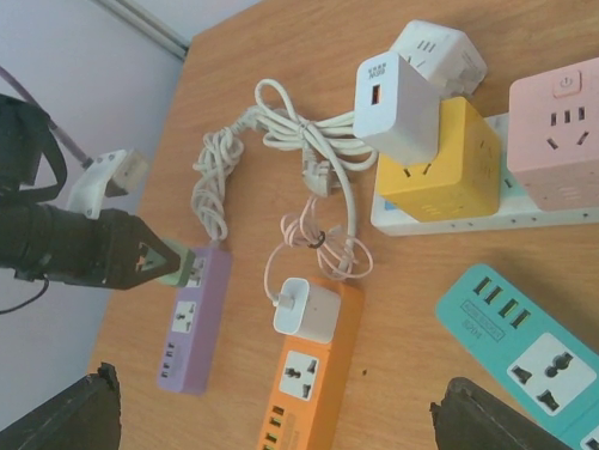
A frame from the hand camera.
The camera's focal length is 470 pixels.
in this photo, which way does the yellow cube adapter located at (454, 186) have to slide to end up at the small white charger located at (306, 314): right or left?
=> left
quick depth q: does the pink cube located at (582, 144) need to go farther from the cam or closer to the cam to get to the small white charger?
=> farther
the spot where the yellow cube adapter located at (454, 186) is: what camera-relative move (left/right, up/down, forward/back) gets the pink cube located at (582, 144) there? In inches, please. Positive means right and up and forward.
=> [-2, -1, 2]
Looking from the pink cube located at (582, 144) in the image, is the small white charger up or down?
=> down
